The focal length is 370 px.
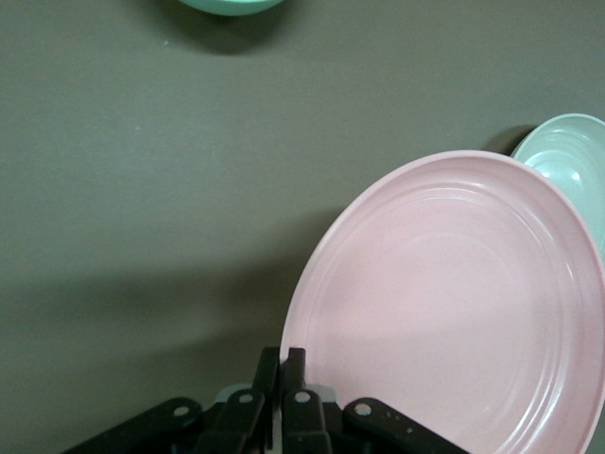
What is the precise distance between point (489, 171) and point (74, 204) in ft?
0.792

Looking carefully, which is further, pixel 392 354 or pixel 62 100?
pixel 62 100

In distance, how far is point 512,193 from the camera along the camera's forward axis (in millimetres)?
176

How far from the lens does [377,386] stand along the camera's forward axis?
0.583 feet

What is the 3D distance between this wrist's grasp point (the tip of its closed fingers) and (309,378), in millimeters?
13

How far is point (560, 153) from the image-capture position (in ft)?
1.147

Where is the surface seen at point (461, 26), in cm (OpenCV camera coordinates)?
(13.8, -18.1, 32.1)

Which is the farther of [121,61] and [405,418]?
[121,61]

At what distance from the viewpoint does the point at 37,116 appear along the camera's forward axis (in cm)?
22.4

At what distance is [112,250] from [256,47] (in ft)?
0.570

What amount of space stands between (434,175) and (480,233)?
0.044m

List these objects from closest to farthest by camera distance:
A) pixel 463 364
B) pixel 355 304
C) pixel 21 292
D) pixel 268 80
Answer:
pixel 355 304, pixel 463 364, pixel 21 292, pixel 268 80

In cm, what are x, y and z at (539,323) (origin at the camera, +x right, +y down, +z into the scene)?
(12.9, 5.1, 20.0)

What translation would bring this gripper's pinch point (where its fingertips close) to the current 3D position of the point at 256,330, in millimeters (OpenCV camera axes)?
(-26, 12, 110)

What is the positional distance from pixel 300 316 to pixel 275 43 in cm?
20.7

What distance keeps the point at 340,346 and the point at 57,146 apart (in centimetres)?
21.1

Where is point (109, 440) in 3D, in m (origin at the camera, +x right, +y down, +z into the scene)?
(-0.052, 0.055, 0.096)

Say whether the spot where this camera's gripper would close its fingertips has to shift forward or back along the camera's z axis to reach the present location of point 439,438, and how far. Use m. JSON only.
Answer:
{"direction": "back", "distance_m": 0.068}

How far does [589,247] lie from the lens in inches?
7.22

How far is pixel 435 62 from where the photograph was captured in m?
0.314

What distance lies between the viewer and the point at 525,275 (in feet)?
0.638

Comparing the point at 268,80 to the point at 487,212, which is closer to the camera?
the point at 487,212

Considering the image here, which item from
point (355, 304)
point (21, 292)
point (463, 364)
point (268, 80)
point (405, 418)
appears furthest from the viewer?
point (268, 80)

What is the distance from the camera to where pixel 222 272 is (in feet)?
0.868

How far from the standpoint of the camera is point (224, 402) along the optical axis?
0.401ft

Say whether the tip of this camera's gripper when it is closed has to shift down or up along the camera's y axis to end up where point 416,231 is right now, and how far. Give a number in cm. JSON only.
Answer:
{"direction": "up", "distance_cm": 6.2}

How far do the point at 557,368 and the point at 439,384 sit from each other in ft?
0.226
